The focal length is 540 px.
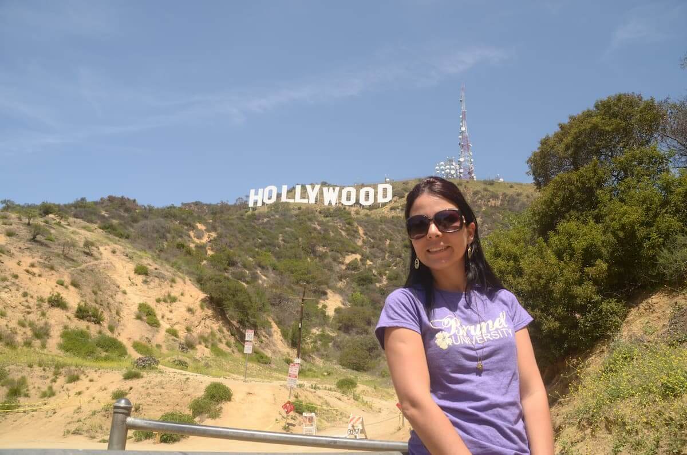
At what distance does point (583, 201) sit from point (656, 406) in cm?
759

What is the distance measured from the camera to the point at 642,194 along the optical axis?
11.4 m

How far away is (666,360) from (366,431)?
1318 centimetres

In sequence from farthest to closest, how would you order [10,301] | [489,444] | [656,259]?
1. [10,301]
2. [656,259]
3. [489,444]

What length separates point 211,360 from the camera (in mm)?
30688

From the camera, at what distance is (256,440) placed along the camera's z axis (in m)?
2.18

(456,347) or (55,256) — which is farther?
(55,256)

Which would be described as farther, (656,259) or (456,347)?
(656,259)

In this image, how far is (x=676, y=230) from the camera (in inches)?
418

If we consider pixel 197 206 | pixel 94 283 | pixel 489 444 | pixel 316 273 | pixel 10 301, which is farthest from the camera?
pixel 197 206

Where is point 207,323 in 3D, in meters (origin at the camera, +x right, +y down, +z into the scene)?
(-8.66, 6.12, 34.44)

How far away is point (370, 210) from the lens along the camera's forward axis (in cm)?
7425

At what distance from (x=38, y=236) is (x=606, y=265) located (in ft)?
110

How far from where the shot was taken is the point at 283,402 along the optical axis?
70.5ft

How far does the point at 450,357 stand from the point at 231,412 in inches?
773

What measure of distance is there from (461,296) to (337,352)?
39.8 metres

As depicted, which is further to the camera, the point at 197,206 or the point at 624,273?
the point at 197,206

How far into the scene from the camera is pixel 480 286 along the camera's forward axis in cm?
216

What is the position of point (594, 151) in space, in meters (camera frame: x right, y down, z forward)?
(6.65, -2.02, 14.34)

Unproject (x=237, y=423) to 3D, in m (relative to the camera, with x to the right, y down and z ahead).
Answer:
(-3.83, 7.09, 19.52)

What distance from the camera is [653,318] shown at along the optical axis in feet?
32.6

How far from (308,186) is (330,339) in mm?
35674

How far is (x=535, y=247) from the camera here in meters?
13.4
